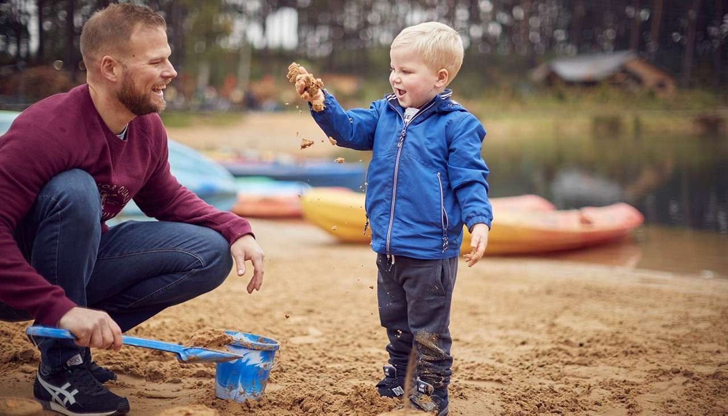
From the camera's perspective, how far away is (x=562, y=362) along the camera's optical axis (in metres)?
3.08

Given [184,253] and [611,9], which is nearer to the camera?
[184,253]

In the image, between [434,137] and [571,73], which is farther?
[571,73]

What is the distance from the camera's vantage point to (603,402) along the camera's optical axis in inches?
99.4

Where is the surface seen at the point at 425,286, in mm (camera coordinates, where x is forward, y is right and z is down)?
(2311, 207, 267)

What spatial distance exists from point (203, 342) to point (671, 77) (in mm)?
24550

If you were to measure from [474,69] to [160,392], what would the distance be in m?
28.8

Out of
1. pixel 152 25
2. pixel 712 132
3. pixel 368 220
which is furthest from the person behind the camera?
pixel 712 132

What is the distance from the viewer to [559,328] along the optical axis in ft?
12.5

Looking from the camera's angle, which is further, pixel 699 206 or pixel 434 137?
pixel 699 206

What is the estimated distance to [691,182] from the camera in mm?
15391

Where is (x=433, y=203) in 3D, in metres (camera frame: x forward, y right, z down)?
(2.33, 0.24, -0.02)

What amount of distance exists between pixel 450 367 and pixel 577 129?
80.1ft

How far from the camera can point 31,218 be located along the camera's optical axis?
1950mm

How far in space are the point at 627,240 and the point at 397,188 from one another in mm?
8016

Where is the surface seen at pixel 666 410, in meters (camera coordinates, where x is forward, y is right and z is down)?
(2.45, 1.09, 0.73)

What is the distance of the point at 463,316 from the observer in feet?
13.5

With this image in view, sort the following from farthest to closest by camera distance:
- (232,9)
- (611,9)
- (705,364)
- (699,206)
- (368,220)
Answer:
(232,9) → (611,9) → (699,206) → (705,364) → (368,220)

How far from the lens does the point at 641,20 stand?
85.9 ft

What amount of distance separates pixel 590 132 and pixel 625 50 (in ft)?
15.8

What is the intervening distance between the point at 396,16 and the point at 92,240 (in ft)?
114

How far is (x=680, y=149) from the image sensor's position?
20797 millimetres

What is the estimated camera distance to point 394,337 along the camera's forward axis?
8.13ft
